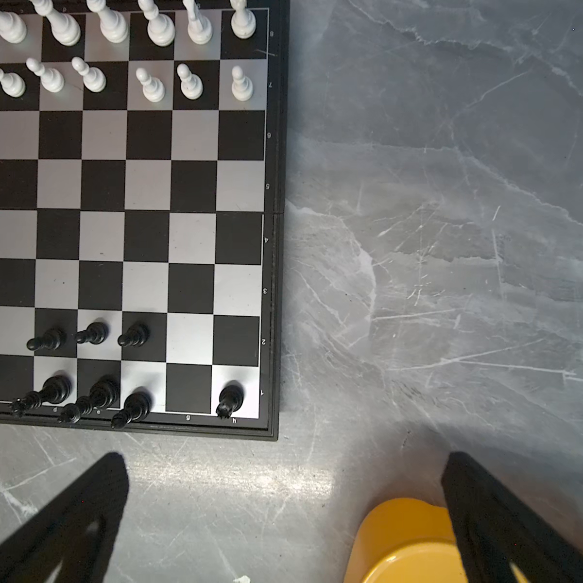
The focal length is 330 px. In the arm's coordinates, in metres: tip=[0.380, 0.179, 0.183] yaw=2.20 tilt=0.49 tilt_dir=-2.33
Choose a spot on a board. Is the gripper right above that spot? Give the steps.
Board: pixel (104, 185)
Going straight down, the gripper lands at: (300, 351)
Gap right in the picture ≈ -0.151 m
Gap up in the picture ≈ 0.121 m
Picture right, in the arm's axes = (cos(yaw), sin(yaw)) = (cos(2.20), sin(2.20)) = (-0.589, 0.808)
Picture up, in the arm's axes = (-sin(yaw), cos(yaw)) = (-0.808, -0.589)
Move = gap right × picture right + gap up × picture up = -0.151 × (-0.589, 0.808) + 0.121 × (-0.808, -0.589) = (-0.009, -0.193) m
Goal = tip + move = (0.380, 0.179) + (-0.009, -0.193) = (0.371, -0.014) m
Distance to move = √((-0.009)² + (-0.193)²) = 0.193 m
Lined up (within 0.02 m)? 0.193 ≥ 0.02, so no
